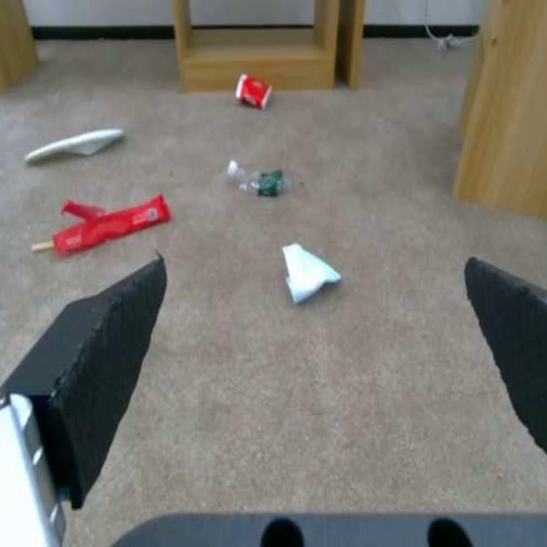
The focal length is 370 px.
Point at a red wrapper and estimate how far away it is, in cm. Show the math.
Location: (252, 92)
Edge pixels: (237, 85), (269, 98)
Span in pixels = sqrt((269 - 237)^2 + (98 - 85)^2) = 35 px
Actual span ≈ 11.8 cm
Depth = focal length * actual span / span in pixels = 370 * 11.8 / 35 = 124.7 cm
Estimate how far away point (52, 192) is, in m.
0.929
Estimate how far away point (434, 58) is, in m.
1.765
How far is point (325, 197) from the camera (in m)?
0.938
